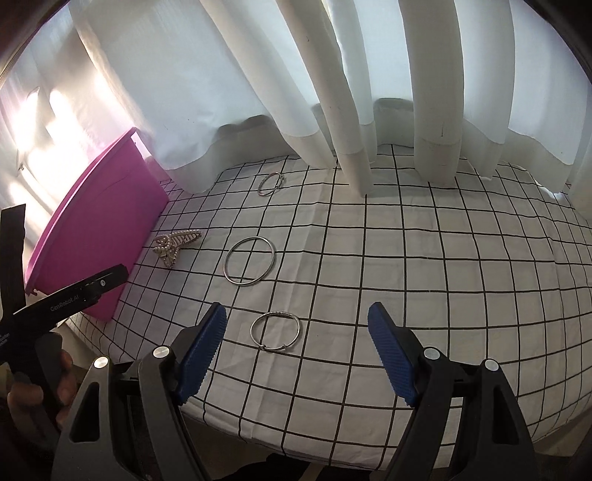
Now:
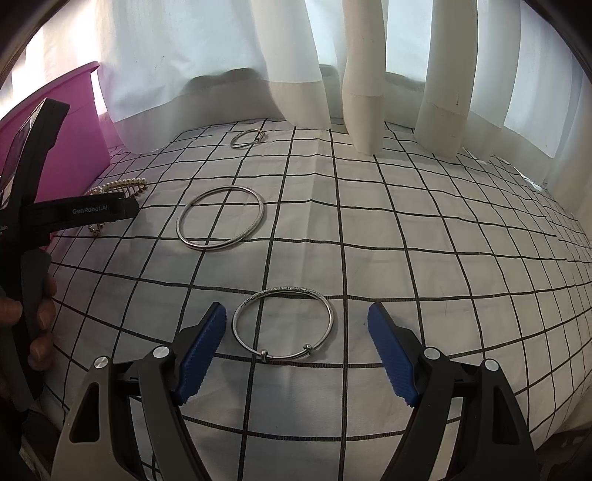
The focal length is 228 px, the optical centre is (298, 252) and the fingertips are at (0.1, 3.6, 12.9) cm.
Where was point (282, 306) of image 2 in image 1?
[277, 321]
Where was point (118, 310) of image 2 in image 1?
[191, 319]
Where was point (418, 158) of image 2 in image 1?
[409, 190]
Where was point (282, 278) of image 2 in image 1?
[279, 305]
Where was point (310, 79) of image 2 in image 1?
[307, 133]
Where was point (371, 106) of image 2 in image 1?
[352, 161]
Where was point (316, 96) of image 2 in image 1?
[316, 144]
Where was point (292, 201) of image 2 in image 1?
[292, 250]
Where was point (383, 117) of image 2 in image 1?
[371, 159]
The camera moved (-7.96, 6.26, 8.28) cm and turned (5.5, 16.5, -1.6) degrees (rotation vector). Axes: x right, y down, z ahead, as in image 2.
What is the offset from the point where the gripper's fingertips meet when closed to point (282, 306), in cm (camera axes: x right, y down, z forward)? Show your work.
In image 1: (277, 321)
Lens distortion: small
With the camera's turn undone = (277, 321) rotated by (-5.5, -16.5, 1.6) degrees = (202, 350)
Disparity in x = 202 - 282 = -80 px
Pixels from centre = 202 - 298 = -96 px
Depth = (focal length * move right - pixels from centre * move ahead) / disparity = (228 * (-7.96) - (-96) * 8.28) / (-80) = (-1814.88 - (-794.88)) / (-80) = -1020 / (-80) = 12.8 cm
Right of the camera = (x - centre x) * depth / focal length = (282 - 298) * 12.8 / 228 = -0.9 cm
Down from the camera = (y - centre y) * depth / focal length = (306 - 252) * 12.8 / 228 = 3.0 cm
Offset = (right, down, depth) - fingertips = (-0.9, 3.0, 12.8) - (0.1, 3.6, 12.9) = (-1.0, -0.6, -0.1) cm
Between the fingers? yes
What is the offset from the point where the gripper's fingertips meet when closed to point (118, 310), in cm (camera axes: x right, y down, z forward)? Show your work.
In image 1: (191, 319)
Lens distortion: significant, but it mostly cancels in the depth
With the camera's turn undone = (191, 319) rotated by (-5.5, -16.5, 1.6) degrees = (86, 357)
Disparity in y = 357 - 310 = 47 px
Pixels from centre = 357 - 252 = 105 px
Depth = (focal length * move down - pixels from centre * move ahead) / disparity = (228 * 6.26 - 105 * 8.28) / 47 = (1427.28 - 869.4) / 47 = 557.88 / 47 = 11.9 cm
Right of the camera: about -12.6 cm
Down from the camera: about 4.1 cm
Offset = (right, down, depth) - fingertips = (-12.6, 4.1, 11.9) - (0.1, 3.6, 12.9) = (-12.7, 0.5, -1.0) cm
Between the fingers? no
